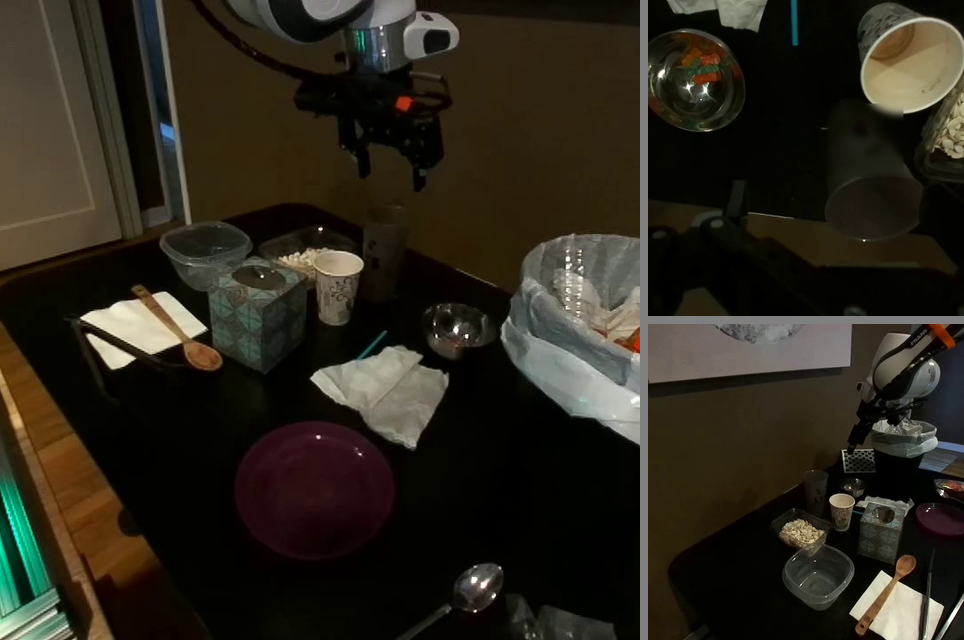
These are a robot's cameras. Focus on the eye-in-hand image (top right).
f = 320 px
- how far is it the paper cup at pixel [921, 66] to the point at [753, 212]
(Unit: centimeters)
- 35.3 cm.
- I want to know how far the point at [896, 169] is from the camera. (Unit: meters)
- 0.298 m.
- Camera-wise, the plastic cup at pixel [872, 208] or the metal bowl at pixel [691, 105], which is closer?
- The plastic cup.
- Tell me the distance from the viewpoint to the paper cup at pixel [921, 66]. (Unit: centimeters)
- 35.8 cm.
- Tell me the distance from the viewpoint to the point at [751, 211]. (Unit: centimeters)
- 55.8 cm.
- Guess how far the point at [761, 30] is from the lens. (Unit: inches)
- 14.9 in.
